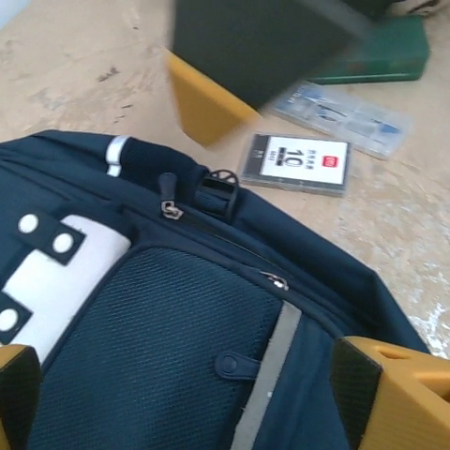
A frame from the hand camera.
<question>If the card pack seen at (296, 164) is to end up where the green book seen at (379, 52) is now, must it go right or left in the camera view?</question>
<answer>Right.</answer>
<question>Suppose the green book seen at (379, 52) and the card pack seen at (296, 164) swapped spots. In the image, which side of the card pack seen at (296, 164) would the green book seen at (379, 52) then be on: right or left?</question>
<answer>Left.</answer>
